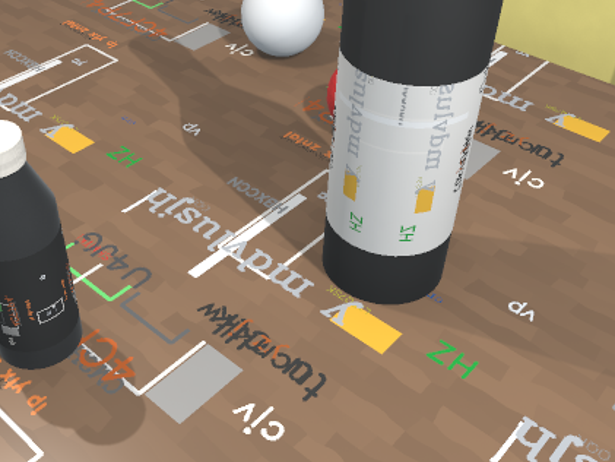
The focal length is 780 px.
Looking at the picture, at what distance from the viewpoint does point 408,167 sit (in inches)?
15.91

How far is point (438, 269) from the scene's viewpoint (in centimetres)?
47.4

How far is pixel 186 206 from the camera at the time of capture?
531 mm

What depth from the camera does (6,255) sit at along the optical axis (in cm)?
36.3

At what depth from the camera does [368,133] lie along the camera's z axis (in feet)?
1.308

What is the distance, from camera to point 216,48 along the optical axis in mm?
702

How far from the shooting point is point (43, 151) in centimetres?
57.2

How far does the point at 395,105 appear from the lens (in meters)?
0.382
